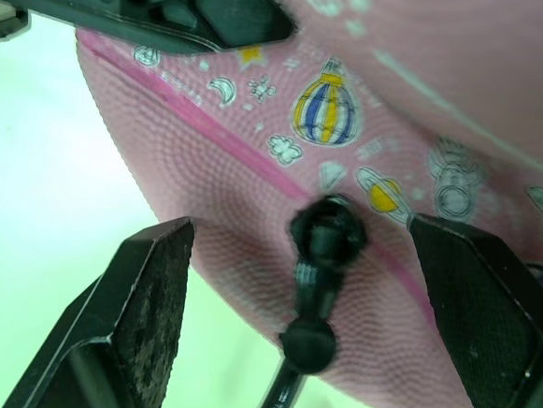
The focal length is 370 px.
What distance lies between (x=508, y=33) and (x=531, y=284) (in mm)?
45

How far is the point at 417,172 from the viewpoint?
0.09 meters

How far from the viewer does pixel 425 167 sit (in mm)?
93

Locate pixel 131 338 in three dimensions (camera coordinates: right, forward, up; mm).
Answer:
(-23, 60, -22)

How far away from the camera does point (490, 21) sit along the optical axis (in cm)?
6.5

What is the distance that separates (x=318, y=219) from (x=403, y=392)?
5.4 cm

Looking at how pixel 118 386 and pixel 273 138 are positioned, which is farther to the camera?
pixel 273 138

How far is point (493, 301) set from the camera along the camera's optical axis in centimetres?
6.5

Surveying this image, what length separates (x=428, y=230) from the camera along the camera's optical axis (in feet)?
0.30

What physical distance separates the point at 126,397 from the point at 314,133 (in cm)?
7.1

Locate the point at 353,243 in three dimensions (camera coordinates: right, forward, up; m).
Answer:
(0.021, 0.094, -0.010)

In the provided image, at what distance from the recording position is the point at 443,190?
0.303 feet

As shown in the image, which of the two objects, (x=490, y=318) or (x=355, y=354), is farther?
(x=355, y=354)

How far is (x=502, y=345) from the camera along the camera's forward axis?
0.209 ft

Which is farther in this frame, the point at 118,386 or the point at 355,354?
the point at 355,354

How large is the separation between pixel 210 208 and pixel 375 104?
0.05 metres

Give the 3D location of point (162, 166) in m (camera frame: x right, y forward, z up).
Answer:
(-0.031, 0.103, 0.011)

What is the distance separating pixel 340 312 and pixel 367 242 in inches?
0.79

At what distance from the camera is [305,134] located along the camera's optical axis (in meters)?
0.10

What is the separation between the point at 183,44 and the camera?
0.09m
